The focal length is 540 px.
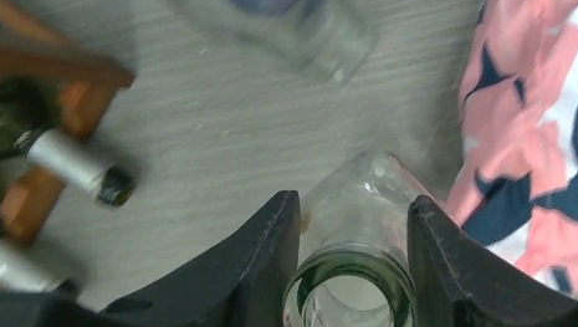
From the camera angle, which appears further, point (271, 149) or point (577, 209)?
point (271, 149)

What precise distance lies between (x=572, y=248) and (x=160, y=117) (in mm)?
305

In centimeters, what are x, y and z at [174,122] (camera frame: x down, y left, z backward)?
(-3.2, 8.5, -42.3)

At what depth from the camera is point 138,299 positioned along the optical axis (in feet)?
0.263

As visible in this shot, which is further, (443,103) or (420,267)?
(443,103)

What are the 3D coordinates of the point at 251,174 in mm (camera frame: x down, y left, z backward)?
(8, 26, -408)

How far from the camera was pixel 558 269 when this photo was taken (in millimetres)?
247

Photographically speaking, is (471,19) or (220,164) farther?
(220,164)

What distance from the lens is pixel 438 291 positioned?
0.090 m

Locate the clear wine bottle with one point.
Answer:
(351, 323)

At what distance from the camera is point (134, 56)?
1.410 ft

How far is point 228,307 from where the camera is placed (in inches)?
3.04

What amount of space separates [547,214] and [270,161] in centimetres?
21.0

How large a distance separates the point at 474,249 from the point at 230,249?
45 mm

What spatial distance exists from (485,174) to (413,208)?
13.9 cm

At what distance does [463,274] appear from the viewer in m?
0.085

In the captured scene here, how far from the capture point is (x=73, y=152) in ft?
1.323

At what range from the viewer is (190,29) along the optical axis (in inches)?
16.35
